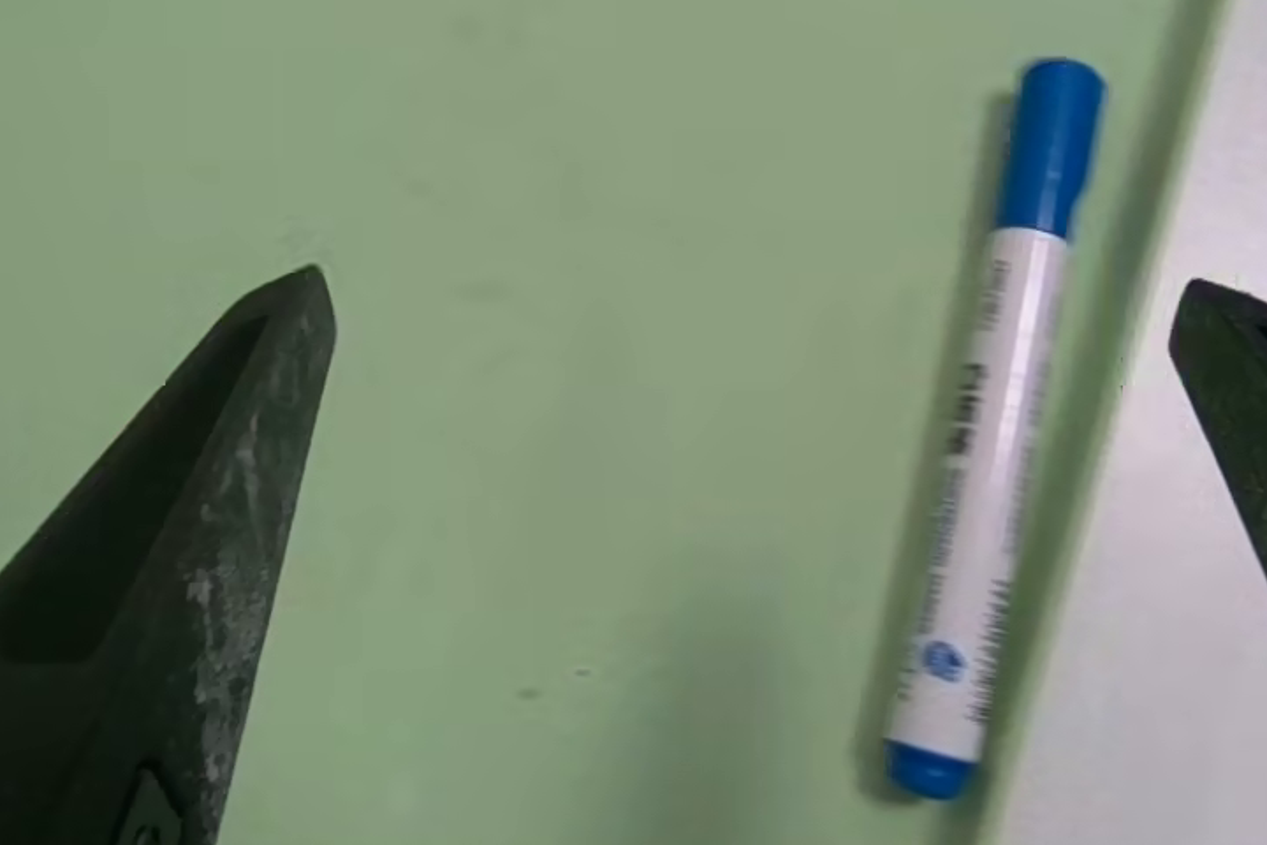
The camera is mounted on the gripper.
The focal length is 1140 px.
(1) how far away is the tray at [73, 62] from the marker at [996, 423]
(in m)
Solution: Estimated: 0.211 meters.
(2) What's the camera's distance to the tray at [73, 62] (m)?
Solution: It's roughly 0.248 meters from the lens.
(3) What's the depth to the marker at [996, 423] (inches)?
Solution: Depth: 8.5 inches.
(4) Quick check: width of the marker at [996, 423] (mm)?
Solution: I'd estimate 16 millimeters.
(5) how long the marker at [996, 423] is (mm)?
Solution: 144 millimeters, roughly.
